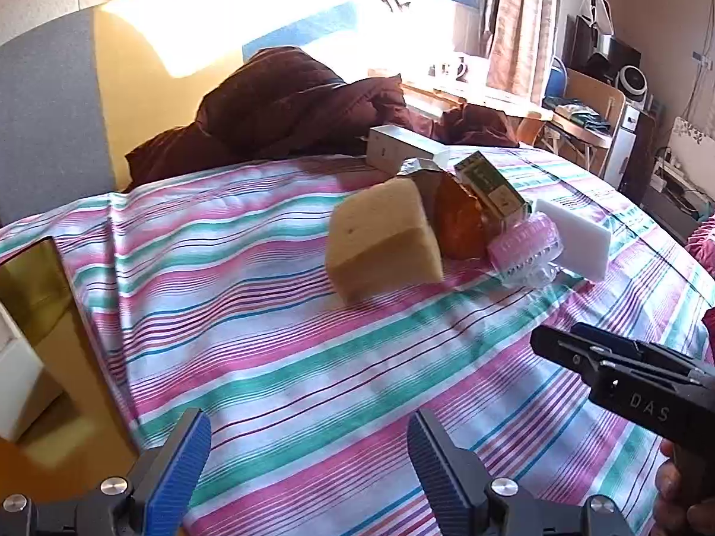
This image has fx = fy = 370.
**Is the tan sponge block near (383,244) less than 5.4 cm in width?
a. No
b. Yes**
a.

**Pretend the robot grabs the tan sponge block near (383,244) and brings it to the gold tin tray near (79,443). Does the gripper carry it left or right in the frame?
a. right
b. left**
b.

**Hey, in this wrist-cam shot, is the tan sponge block near (383,244) down or up from the gold tin tray near (79,443)?
a. down
b. up**
b.

